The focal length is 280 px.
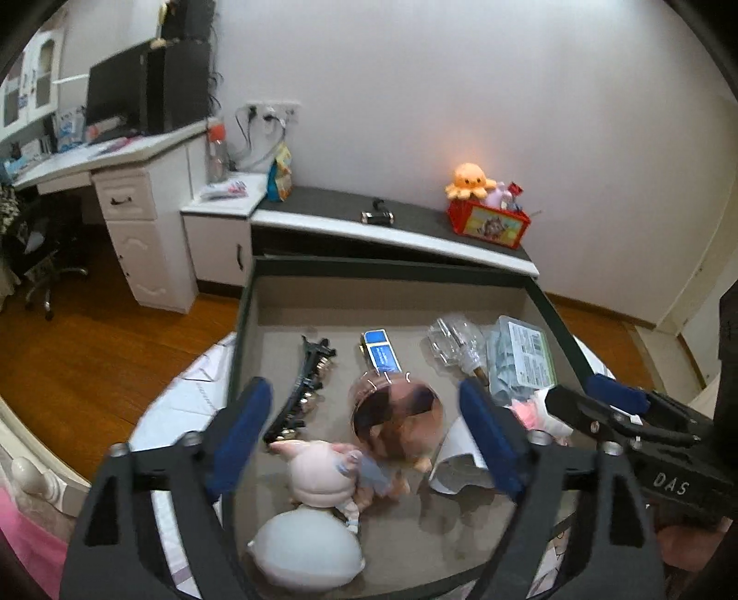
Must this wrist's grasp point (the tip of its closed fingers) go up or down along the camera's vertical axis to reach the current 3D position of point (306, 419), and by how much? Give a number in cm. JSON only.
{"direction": "down", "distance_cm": 4.5}

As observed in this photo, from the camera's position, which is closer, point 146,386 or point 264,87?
point 146,386

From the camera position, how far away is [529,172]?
1.075 meters

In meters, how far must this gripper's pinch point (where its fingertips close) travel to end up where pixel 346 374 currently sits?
0.087

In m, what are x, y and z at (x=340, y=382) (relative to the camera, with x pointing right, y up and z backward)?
(-0.016, -0.059, -0.208)

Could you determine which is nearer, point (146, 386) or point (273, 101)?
point (146, 386)

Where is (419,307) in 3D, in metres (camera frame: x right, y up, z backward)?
(0.053, -0.004, -0.263)

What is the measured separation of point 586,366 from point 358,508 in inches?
8.54

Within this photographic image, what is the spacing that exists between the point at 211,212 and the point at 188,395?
917mm

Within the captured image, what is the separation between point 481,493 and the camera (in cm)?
15.6

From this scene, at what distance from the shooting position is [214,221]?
0.919 meters

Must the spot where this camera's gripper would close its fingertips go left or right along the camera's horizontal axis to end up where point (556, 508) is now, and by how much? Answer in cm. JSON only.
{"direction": "right", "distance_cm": 4.5}

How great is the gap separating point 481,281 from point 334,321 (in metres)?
0.148

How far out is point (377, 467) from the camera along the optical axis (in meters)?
0.136

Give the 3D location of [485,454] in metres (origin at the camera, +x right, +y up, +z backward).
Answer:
(0.041, -0.050, -0.079)

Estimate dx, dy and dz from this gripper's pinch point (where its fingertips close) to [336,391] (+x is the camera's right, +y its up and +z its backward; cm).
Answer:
(-1.9, -3.0, -7.2)

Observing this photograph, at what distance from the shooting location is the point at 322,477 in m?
0.123

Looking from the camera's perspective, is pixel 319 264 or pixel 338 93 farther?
pixel 338 93

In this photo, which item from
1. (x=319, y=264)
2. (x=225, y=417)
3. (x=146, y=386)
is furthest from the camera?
(x=146, y=386)

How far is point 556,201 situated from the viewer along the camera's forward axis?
1150mm

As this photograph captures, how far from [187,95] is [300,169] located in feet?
2.039

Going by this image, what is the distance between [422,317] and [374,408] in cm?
14.0

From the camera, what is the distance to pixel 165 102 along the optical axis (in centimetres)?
62.2

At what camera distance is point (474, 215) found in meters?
1.050

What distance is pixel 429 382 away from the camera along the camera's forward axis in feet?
0.726

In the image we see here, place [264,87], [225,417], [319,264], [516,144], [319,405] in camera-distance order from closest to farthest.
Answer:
[225,417], [319,405], [319,264], [264,87], [516,144]

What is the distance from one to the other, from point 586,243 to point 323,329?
1771 mm
